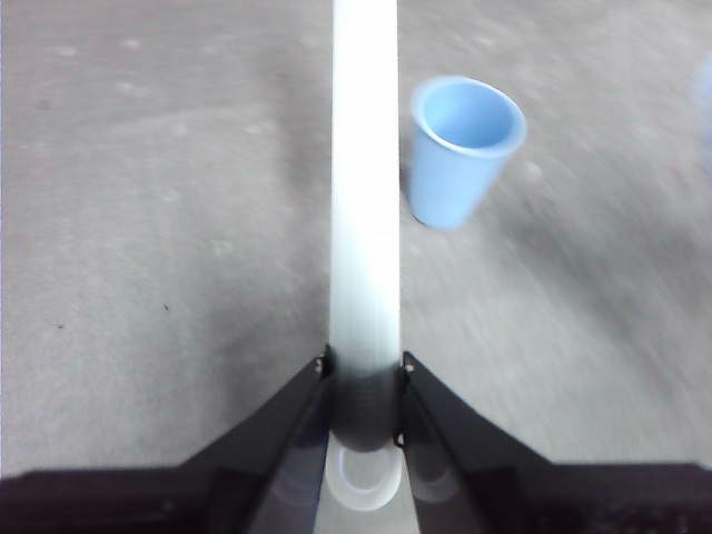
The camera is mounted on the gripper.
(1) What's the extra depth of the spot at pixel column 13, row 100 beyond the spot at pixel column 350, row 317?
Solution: 371 mm
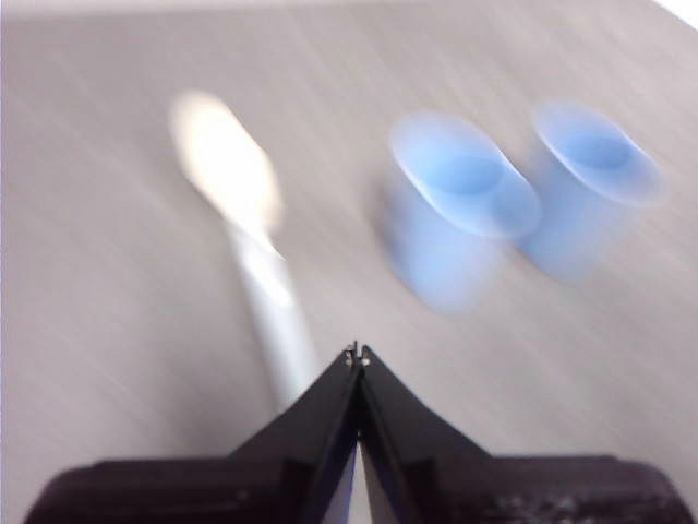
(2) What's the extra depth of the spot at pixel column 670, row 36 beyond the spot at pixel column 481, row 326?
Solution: 433 mm
